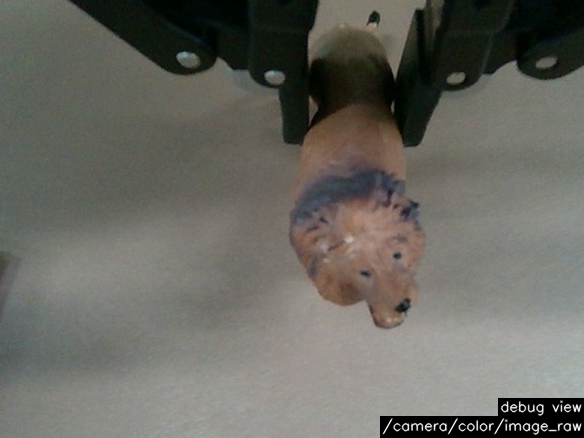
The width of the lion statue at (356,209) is 2.7 cm.
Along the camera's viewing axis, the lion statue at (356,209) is 10.9 cm out.
